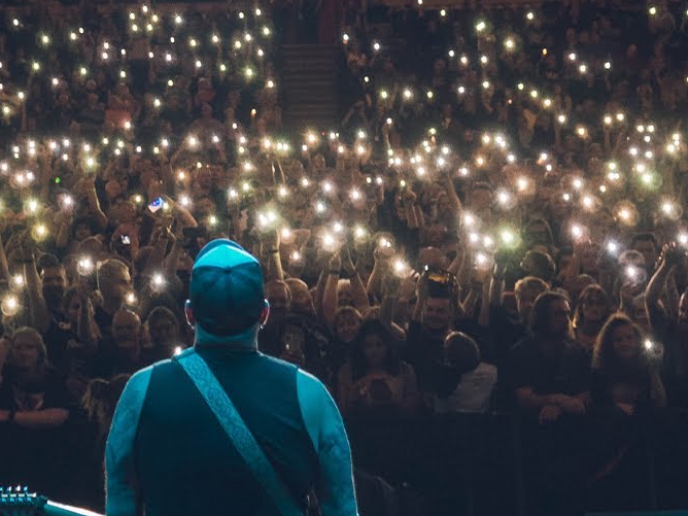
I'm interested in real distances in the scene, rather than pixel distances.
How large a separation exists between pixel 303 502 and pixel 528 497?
16.0 feet

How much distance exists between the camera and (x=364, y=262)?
1209 centimetres

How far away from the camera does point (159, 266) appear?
37.5 ft

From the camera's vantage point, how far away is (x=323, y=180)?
1569cm

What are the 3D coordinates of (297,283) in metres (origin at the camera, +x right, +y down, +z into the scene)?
(-0.34, 0.18, 9.57)

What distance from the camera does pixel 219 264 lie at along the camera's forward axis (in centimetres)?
391

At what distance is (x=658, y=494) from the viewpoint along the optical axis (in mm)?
8369

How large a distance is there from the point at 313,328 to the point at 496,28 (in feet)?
48.0

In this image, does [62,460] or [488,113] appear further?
[488,113]

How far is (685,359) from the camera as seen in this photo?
29.5 feet

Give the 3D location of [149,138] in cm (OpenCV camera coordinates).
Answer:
(-292, -180, 1999)

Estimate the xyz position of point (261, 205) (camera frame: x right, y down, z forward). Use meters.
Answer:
(-0.87, -0.55, 14.06)

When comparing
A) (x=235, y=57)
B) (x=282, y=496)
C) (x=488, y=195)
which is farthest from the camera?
(x=235, y=57)

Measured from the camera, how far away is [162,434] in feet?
12.0

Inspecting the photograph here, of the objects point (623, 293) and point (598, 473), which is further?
point (623, 293)

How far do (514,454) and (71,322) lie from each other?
3.17 m

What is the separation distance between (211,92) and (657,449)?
13360 mm

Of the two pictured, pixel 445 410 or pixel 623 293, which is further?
pixel 623 293

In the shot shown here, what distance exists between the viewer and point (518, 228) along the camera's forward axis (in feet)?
42.1

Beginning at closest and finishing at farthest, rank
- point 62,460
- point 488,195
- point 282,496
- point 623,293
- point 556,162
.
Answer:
point 282,496, point 62,460, point 623,293, point 488,195, point 556,162

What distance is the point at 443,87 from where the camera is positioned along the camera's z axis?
2100cm

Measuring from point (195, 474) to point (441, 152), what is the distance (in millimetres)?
14402

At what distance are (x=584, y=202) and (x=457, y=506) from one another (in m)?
5.70
